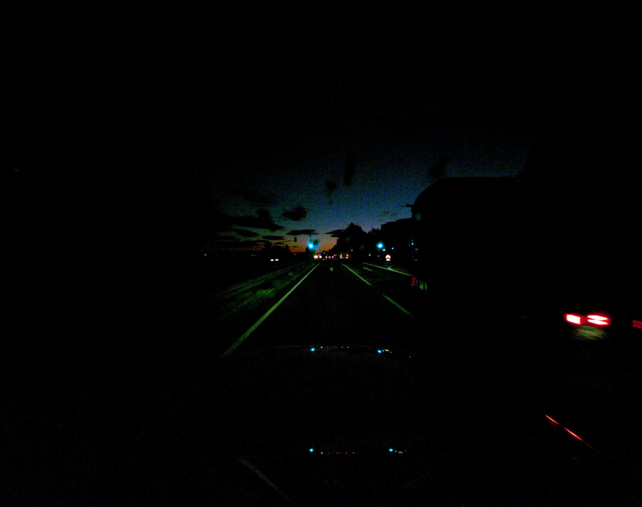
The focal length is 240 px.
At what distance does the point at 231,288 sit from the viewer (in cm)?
637

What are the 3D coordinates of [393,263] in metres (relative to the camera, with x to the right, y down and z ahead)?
(8.81, 1.46, 31.08)

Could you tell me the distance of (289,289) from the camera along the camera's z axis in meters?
10.3

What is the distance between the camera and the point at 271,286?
9762 mm

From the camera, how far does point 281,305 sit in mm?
7119

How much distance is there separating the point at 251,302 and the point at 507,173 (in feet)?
24.3

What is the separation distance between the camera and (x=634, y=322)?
234cm

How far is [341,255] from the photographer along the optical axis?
2517 inches

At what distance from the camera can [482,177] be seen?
5.98 meters

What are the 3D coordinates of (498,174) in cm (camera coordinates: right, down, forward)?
(431, -192, 599)

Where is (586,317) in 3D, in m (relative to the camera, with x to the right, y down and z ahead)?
(2.91, 0.72, 2.68)

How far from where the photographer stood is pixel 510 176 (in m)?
5.98

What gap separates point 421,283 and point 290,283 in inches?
263

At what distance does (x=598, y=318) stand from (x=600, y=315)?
0.09 meters

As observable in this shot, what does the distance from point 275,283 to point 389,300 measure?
4865 millimetres

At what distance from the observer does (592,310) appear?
2.62 metres
